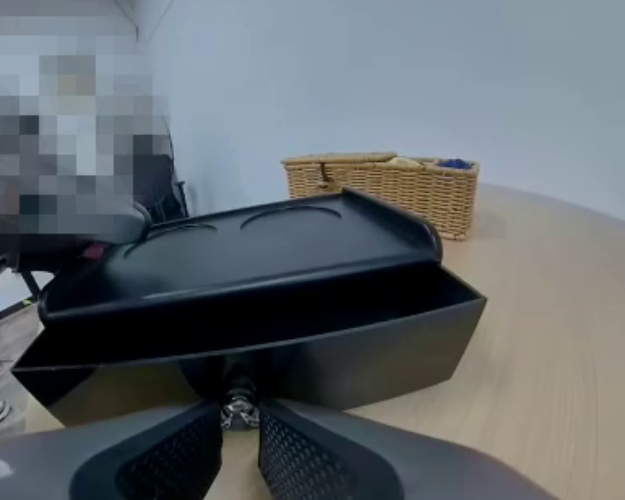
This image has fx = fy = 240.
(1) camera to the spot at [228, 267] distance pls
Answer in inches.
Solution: The camera is separated from the spot at [228, 267] by 5 inches.
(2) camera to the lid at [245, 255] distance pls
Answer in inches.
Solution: The camera is separated from the lid at [245, 255] by 6 inches.
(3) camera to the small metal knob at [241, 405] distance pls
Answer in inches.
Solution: The camera is separated from the small metal knob at [241, 405] by 3 inches.
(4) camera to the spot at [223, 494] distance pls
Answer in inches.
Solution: The camera is separated from the spot at [223, 494] by 3 inches.
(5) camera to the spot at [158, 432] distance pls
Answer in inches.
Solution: The camera is separated from the spot at [158, 432] by 2 inches.
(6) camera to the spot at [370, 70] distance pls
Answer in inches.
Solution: The camera is separated from the spot at [370, 70] by 30 inches.
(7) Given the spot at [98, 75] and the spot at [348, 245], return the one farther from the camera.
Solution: Of the spot at [98, 75] and the spot at [348, 245], the one sitting further away is the spot at [98, 75].
